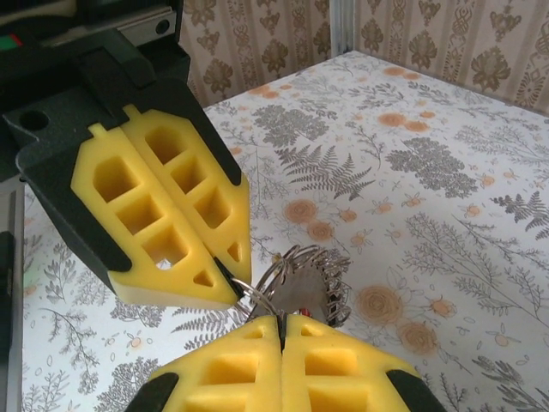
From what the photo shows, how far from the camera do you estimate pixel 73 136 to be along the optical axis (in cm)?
8.8

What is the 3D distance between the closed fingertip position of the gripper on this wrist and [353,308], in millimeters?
232

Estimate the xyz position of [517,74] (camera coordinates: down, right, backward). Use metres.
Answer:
(-0.207, 0.379, -0.521)

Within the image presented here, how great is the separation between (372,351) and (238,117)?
0.574 m

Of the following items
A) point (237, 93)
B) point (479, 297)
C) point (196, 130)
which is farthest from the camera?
point (237, 93)

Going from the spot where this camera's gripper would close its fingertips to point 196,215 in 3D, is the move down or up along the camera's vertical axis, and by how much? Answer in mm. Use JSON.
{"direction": "up", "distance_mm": 33}

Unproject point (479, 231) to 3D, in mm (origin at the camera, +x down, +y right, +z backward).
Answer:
(27, 212, -348)

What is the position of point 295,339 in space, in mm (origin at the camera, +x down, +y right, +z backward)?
(30, 4, -75)

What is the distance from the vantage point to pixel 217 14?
64.7 cm

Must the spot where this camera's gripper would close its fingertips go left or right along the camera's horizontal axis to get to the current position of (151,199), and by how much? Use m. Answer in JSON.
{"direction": "left", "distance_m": 0.037}

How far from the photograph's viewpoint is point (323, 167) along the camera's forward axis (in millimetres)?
462

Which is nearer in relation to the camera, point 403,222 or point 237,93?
point 403,222

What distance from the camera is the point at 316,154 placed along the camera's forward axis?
48.8 centimetres

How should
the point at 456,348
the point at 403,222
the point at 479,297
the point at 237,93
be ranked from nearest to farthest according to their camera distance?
the point at 456,348 → the point at 479,297 → the point at 403,222 → the point at 237,93

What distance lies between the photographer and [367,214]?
38.8cm

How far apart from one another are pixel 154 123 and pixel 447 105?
551 mm

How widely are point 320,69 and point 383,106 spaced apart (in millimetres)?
209

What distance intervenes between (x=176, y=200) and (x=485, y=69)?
64.2 centimetres

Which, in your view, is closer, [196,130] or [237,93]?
[196,130]

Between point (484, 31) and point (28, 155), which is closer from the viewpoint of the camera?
point (28, 155)

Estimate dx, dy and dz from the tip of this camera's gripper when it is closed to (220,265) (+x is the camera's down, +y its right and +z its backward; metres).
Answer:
(-0.017, -0.019, -0.009)

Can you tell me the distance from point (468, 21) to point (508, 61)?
0.310ft

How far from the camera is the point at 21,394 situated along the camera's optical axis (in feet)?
0.963

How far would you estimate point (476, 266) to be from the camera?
31.9 cm

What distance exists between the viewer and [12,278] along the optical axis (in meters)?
0.397

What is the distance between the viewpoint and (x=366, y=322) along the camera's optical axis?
296 mm

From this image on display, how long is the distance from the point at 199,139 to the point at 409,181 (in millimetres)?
366
